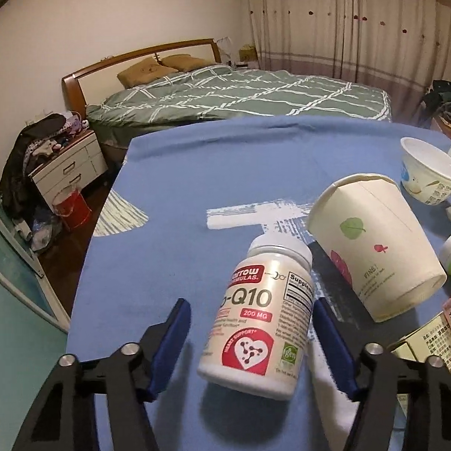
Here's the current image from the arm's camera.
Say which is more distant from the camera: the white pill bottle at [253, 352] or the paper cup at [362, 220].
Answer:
That's the paper cup.
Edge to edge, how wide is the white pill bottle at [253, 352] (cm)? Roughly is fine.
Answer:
4 cm, roughly.
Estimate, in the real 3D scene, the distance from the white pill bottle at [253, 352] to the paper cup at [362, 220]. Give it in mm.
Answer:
About 94 mm apart.
